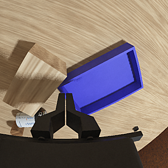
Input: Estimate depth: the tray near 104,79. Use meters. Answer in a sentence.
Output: The tray near 104,79 appears at a camera distance of 0.170m.
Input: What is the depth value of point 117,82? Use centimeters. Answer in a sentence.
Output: From the lens, point 117,82 is about 17.6cm away.
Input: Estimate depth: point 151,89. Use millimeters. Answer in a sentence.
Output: Point 151,89 lies at roughly 204mm from the camera.
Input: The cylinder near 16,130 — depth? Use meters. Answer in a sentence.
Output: From the lens, the cylinder near 16,130 is about 0.177m away.
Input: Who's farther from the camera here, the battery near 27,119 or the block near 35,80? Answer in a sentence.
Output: Looking at the battery near 27,119 and the block near 35,80, the one further back is the battery.
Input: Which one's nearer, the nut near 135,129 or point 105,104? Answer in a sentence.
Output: Between the nut near 135,129 and point 105,104, the lens is nearest to point 105,104.
